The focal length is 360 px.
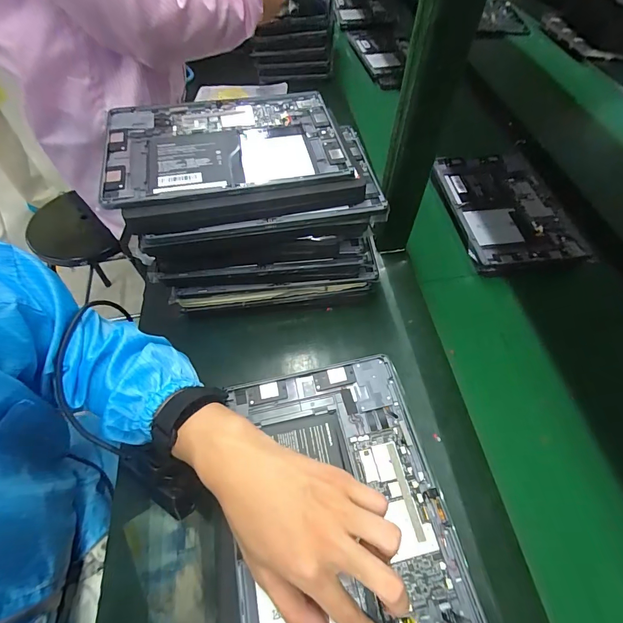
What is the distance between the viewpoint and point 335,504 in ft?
0.800

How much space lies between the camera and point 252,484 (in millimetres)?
251

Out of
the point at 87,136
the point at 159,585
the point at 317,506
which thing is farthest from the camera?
the point at 87,136

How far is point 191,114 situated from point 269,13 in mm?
509

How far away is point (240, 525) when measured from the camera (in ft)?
0.802

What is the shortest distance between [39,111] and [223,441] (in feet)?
2.223

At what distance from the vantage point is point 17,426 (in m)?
0.310

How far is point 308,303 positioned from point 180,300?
0.537ft

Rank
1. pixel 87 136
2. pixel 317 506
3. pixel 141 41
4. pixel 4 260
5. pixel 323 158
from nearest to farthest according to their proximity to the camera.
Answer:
1. pixel 317 506
2. pixel 4 260
3. pixel 323 158
4. pixel 141 41
5. pixel 87 136

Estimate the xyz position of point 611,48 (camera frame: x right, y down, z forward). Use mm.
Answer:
(815, -715, 988)

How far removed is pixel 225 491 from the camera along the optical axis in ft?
0.834

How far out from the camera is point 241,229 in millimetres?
377

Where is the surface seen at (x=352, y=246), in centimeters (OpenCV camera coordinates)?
(4.9, -7.8, 43.3)

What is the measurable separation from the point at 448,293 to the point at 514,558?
314 millimetres

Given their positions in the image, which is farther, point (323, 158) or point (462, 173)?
point (462, 173)

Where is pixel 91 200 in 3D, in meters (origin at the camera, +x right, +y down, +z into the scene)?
(-0.453, -0.229, 0.751)

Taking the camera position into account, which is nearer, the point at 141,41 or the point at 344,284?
the point at 344,284

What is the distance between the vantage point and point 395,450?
1.034ft

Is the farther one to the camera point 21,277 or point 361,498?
point 21,277

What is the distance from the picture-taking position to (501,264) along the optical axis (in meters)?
0.523

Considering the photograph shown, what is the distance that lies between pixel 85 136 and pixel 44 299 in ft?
1.443

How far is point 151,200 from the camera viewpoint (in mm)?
359

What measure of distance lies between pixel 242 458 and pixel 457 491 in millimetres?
239
